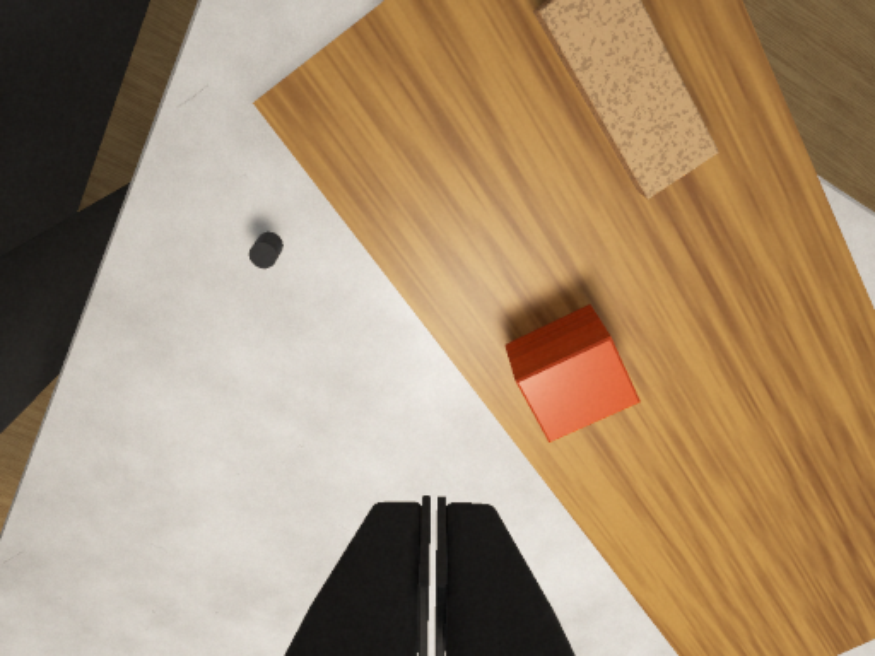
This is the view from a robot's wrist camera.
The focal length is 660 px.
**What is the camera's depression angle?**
65 degrees

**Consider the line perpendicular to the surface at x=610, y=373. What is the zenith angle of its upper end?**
0 degrees

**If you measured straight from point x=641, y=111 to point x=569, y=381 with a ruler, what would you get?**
13.5 cm

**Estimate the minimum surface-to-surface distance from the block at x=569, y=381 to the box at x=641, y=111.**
6.5 cm

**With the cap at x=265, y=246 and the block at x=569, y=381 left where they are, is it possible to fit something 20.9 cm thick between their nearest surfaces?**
no

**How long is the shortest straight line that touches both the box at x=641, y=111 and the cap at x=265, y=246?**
16.6 cm

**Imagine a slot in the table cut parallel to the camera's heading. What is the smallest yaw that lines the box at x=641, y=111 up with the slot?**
31 degrees

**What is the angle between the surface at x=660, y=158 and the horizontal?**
0 degrees

